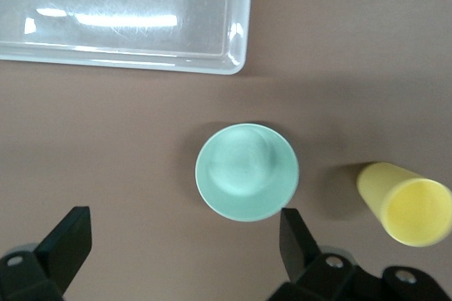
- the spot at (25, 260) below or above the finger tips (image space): below
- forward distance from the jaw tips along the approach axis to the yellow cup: 8.3 inches
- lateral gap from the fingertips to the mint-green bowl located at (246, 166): right by 2.5 inches
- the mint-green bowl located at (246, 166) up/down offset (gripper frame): down by 1.6 inches
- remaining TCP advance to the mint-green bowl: 10.0 inches
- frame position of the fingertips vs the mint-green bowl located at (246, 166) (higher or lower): lower
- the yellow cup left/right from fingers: right by 10.3 inches
